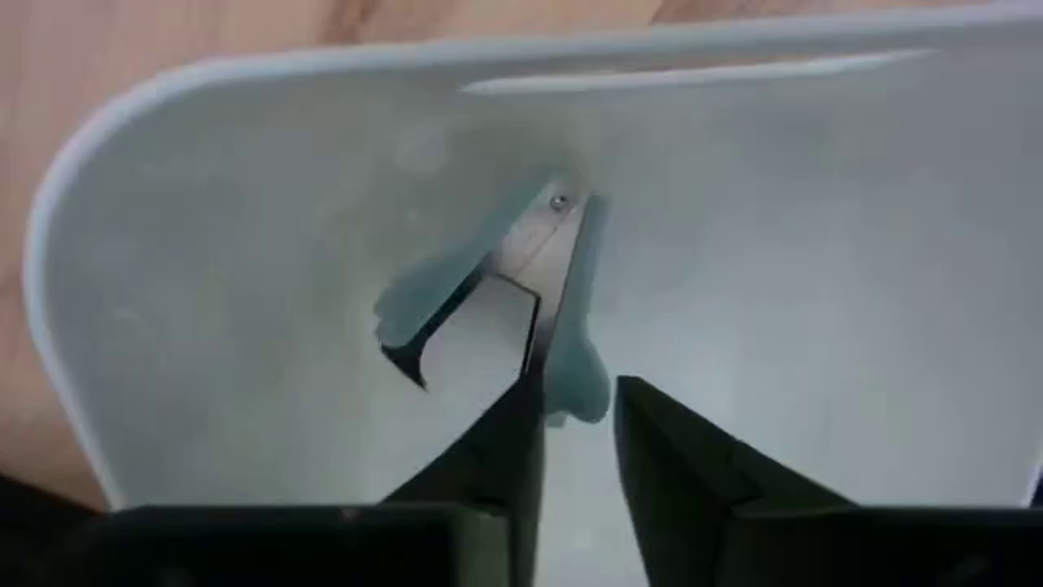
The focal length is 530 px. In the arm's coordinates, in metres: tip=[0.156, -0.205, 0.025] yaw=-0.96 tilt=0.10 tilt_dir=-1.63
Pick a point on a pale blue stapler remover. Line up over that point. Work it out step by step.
Pale blue stapler remover: at (576, 320)
Going straight down, the gripper lands at: (564, 356)
Error right in the picture ~ 0.005 m
Error up in the picture ~ 0.003 m
Picture right, in the arm's axes = (cos(yaw), sin(yaw)) = (cos(-0.96), sin(-0.96)) = (0.574, -0.819)
Picture up, in the arm's axes = (-sin(yaw), cos(yaw)) = (0.819, 0.574)
Move = error right * picture right + error up * picture up = 0.005 * (0.574, -0.819) + 0.003 * (0.819, 0.574) = (0.005, -0.002) m
Target = tip + move = (0.156, -0.205) + (0.005, -0.002) = (0.161, -0.207) m
Length of the move = sqrt(0.005**2 + (-0.002)**2) = 0.005 m
Lined up before the move (within 0.02 m)? 0.005 < 0.02, so yes
